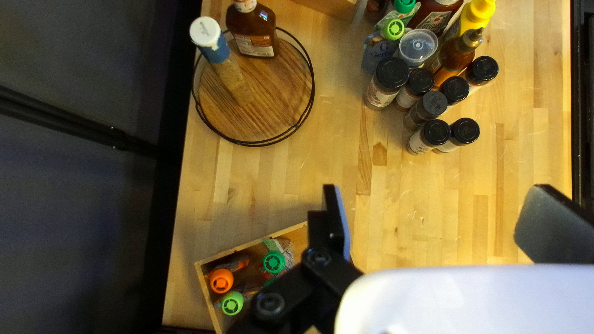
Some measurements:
* **the round board at x=256, y=124/the black-lidded jar at x=430, y=107 closer to camera:** the black-lidded jar
* **direct distance the brown bottle at x=250, y=19–the black-lidded jar at x=430, y=107:** 12.8 inches
* **the black-lidded jar at x=430, y=107 physical width:** 1.5 inches
* **lens-to-brown bottle at x=250, y=19 distance:** 20.4 inches
